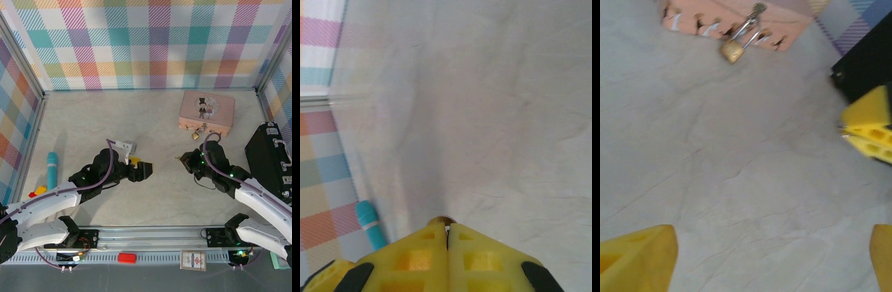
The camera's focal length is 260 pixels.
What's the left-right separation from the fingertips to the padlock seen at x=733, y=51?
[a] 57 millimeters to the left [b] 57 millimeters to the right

[a]

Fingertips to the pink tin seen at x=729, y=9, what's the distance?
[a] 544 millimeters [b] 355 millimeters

[b]

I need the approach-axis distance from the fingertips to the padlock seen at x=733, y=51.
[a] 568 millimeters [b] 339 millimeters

[b]

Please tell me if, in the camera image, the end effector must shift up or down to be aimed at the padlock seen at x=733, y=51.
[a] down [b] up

[b]

